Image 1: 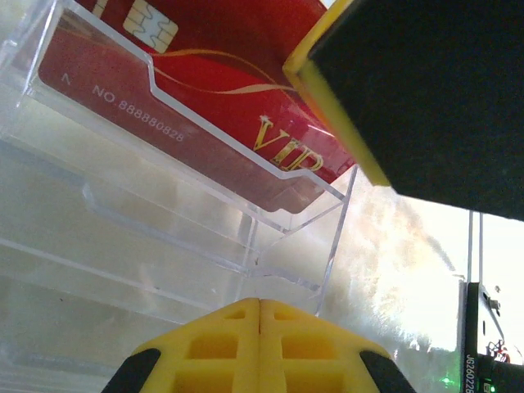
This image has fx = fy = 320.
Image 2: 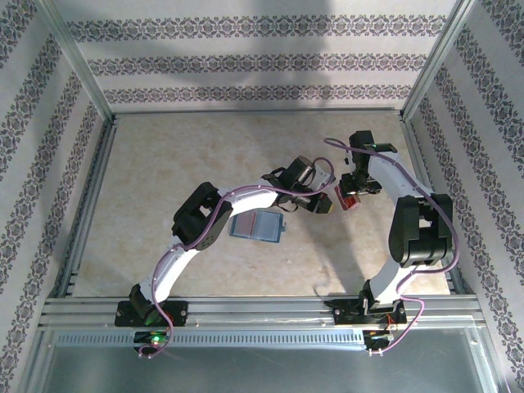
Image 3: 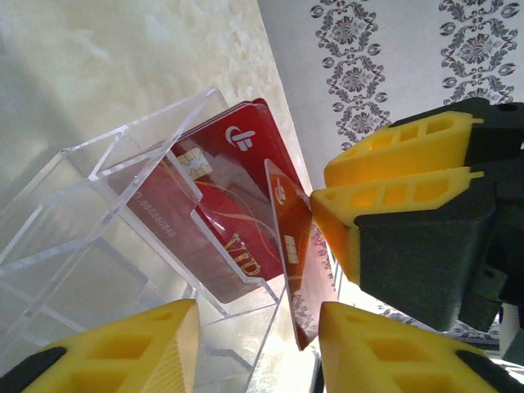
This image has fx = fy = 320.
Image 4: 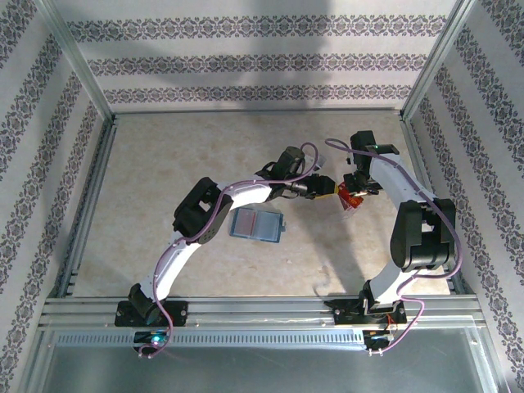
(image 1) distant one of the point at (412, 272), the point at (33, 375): The point at (412, 272)
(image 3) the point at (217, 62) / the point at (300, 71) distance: 21 centimeters
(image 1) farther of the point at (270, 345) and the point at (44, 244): The point at (44, 244)
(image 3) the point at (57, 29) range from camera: 13 centimeters
